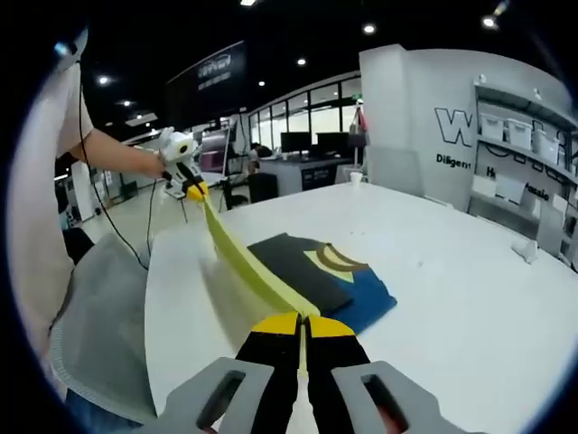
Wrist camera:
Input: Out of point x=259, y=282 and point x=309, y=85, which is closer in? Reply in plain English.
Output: Depth-wise, of point x=259, y=282 and point x=309, y=85, the nearer is point x=259, y=282.
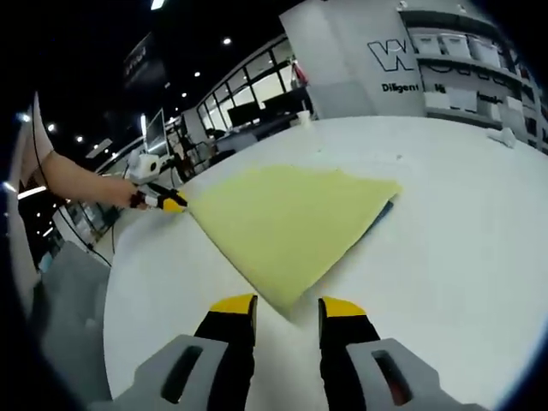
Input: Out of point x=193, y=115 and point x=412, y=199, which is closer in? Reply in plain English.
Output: Depth-wise, of point x=193, y=115 and point x=412, y=199, the nearer is point x=412, y=199.
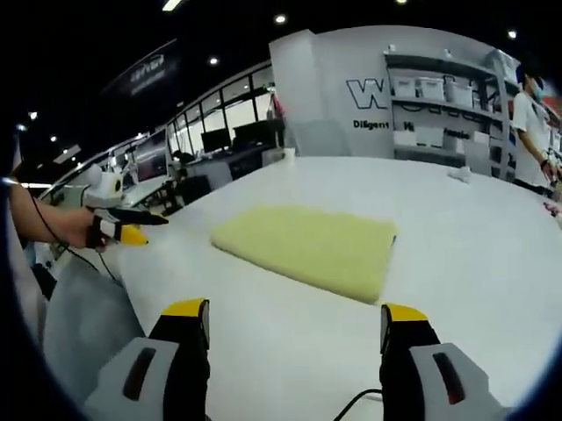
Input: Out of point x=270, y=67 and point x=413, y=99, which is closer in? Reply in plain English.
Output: Depth-wise, of point x=270, y=67 and point x=413, y=99, the nearer is point x=413, y=99.
